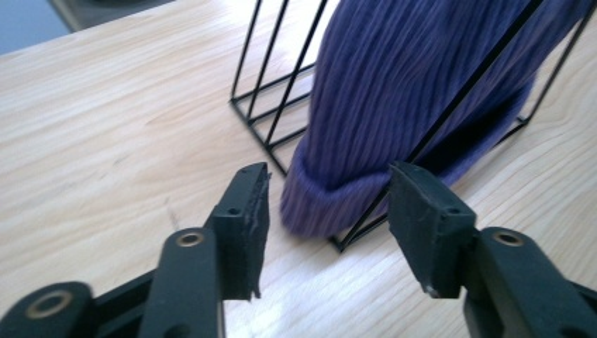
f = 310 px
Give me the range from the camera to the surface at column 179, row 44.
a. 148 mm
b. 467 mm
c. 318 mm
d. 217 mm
c
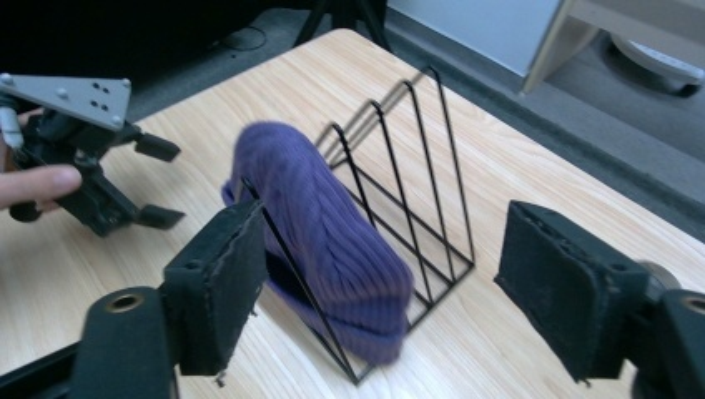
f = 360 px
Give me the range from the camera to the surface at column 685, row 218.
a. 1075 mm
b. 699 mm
a
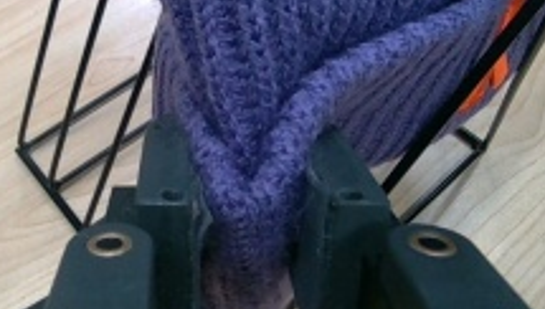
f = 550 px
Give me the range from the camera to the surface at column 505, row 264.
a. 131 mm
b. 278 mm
b
